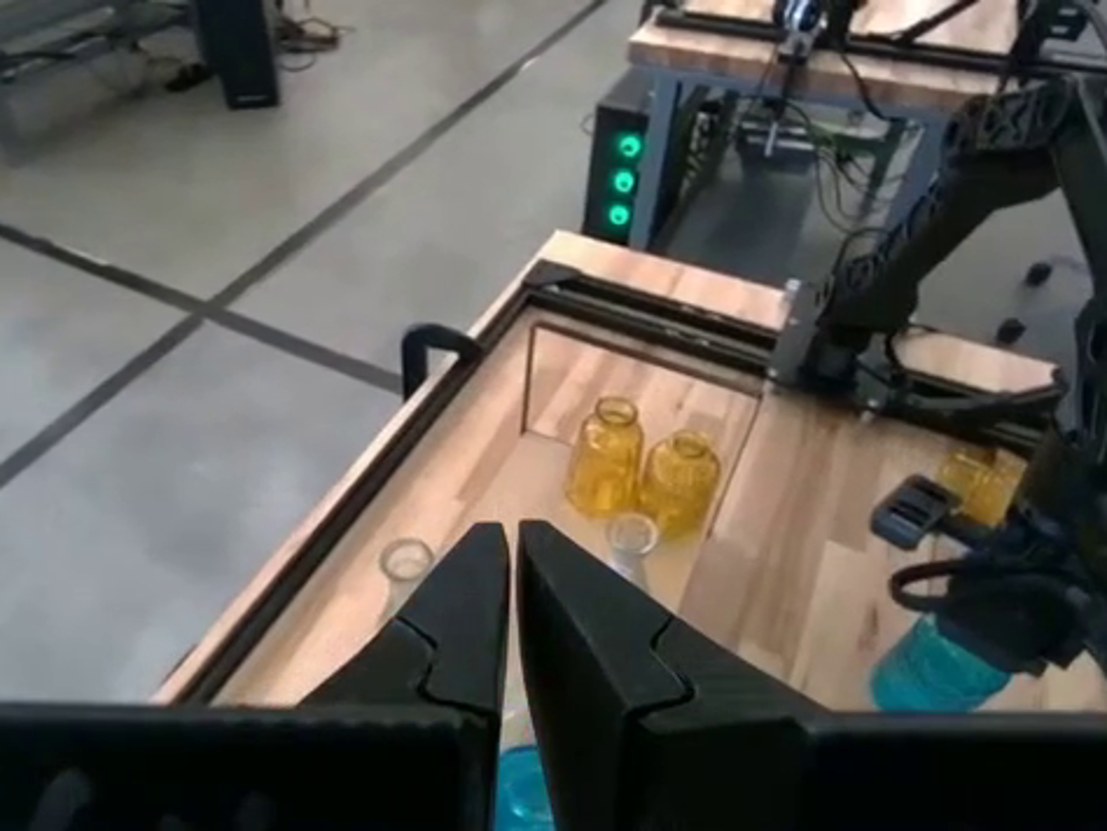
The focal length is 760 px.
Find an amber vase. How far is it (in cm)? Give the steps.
Pixel: (613, 440)
Opposite edges: (572, 453), (639, 461)
Size in pixels = √((639 − 572)² + (461 − 453)²) = 67 px
Physical size ≈ 5.7 cm
Distance = focal length × physical size ÷ size in pixels = 760 × 5.7 ÷ 67 = 64.7 cm
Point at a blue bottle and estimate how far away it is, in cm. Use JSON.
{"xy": [928, 678], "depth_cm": 52.0}
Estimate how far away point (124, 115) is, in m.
3.48
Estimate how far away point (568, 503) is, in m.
0.69
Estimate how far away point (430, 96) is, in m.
3.62
